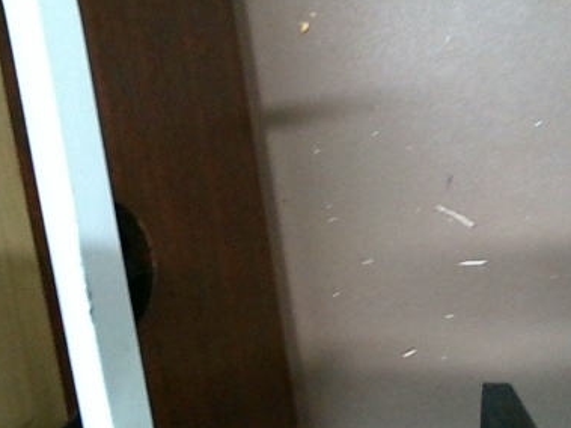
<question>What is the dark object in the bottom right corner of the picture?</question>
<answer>It looks like the tip of a dark gripper finger.</answer>
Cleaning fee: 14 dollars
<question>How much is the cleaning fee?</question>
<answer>14 dollars</answer>
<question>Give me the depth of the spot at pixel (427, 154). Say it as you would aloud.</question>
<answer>Twenty-four centimetres.</answer>
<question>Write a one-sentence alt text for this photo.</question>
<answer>A close view of a dark brown wooden panel with a pale edge beside it, next to a grey-brown surface scattered with small light-coloured bits.</answer>
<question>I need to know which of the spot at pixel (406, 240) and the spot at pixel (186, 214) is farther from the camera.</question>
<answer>The spot at pixel (406, 240).</answer>
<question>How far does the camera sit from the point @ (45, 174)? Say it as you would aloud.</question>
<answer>Twelve centimetres.</answer>
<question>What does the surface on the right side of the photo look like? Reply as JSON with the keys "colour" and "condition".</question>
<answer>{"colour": "grey-brown", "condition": "scattered with small pale bits of debris"}</answer>
